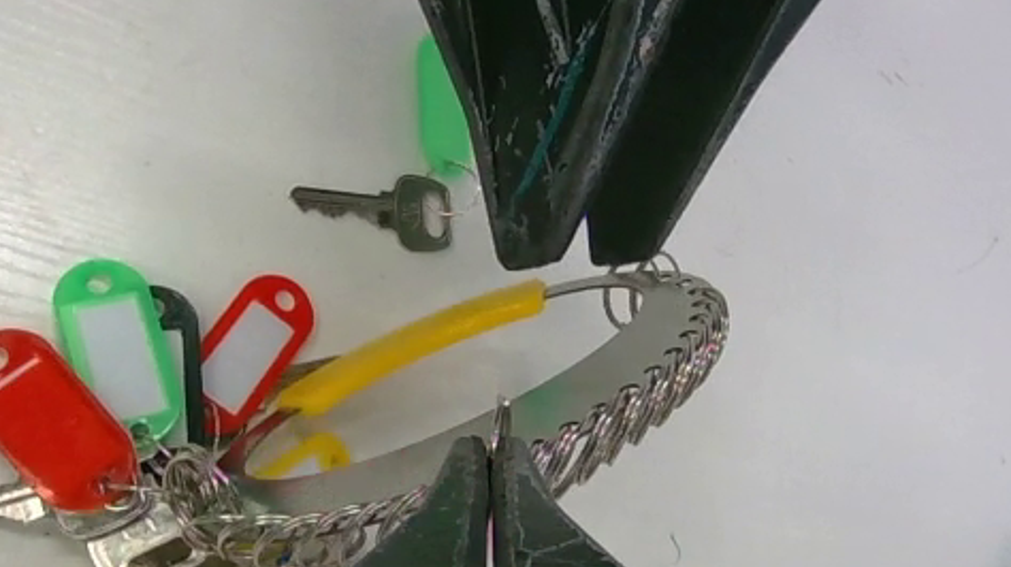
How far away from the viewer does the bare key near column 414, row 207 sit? About 25.8 centimetres.
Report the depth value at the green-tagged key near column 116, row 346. I'd say 19.4 centimetres.
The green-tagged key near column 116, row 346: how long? Looks like 4.6 centimetres.
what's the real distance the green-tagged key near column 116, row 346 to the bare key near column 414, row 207 About 10.0 centimetres, straight-line.
